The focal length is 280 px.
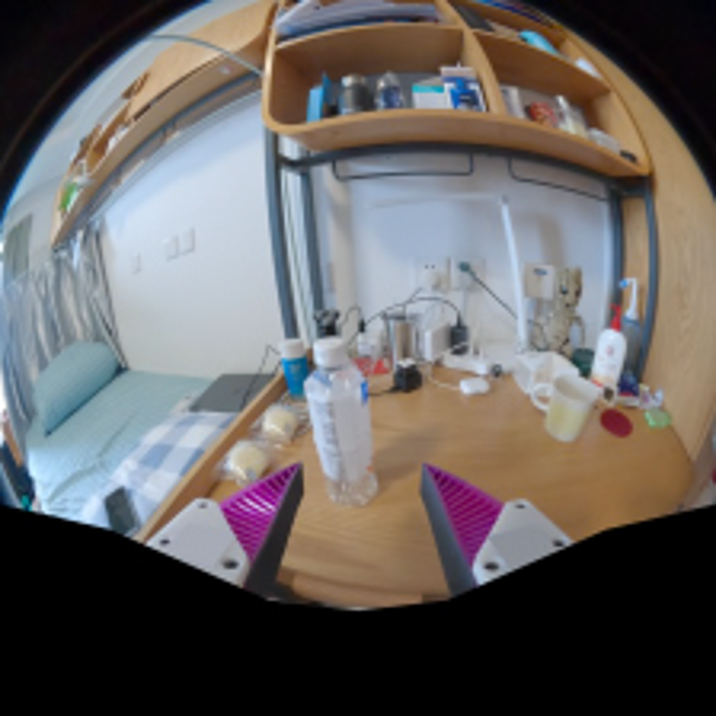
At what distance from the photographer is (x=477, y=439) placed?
0.434 meters

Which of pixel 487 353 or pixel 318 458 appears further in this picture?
pixel 487 353

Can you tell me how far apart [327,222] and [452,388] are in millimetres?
509

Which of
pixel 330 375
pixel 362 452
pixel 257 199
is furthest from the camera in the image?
pixel 257 199

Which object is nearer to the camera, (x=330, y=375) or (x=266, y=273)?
(x=330, y=375)

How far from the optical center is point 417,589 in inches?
8.57

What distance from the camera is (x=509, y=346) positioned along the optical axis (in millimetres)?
644

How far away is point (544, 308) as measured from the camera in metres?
0.583

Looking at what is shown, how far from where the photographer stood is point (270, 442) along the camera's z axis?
450mm

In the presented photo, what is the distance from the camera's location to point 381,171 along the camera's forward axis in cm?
57.2

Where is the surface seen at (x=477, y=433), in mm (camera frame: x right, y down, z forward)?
(209, 135, 450)

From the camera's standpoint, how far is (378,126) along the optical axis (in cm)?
38.9

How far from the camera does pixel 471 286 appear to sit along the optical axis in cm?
63.5

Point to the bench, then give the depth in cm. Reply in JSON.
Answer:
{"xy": [481, 449], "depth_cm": 41.2}

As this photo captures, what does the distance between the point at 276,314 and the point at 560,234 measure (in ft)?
2.830

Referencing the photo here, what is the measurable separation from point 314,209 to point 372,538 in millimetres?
718

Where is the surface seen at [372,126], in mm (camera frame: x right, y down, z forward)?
(24, -433, 388)

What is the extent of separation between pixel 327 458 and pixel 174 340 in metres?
1.049
